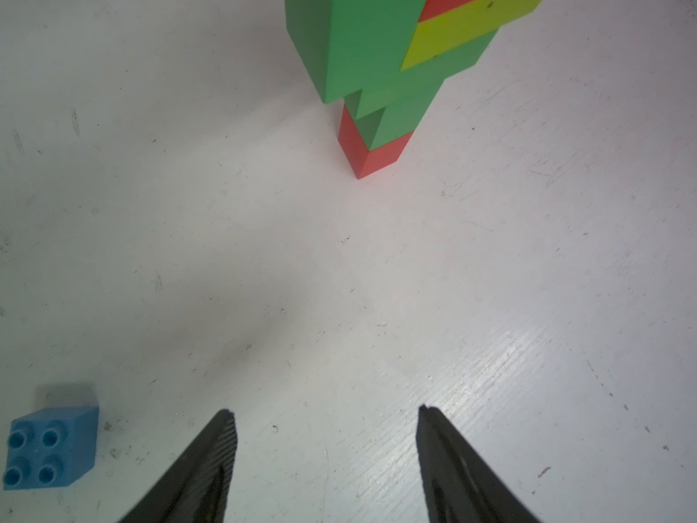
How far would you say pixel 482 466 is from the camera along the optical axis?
7.2 cm

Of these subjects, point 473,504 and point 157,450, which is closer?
point 473,504

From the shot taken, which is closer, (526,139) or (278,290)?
(278,290)

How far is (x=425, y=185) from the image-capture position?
21.1 cm

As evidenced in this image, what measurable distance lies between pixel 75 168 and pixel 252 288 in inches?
5.45

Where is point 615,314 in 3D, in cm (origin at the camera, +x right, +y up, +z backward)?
(18.5, -3.5, -21.6)

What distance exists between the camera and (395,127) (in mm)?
160

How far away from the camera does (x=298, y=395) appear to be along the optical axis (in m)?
0.18

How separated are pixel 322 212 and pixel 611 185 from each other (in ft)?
0.71

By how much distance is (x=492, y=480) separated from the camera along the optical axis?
6.8cm

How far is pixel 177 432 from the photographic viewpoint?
16.9 cm

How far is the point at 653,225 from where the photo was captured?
23.0cm

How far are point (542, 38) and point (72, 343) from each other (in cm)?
39.2

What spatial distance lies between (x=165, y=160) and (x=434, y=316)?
0.20m

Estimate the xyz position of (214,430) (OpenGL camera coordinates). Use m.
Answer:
(-0.038, -0.045, -0.081)

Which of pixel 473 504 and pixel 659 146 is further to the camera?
pixel 659 146

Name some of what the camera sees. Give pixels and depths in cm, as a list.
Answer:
- loose light blue brick (49, 448): 14.0 cm

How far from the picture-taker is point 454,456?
75 mm
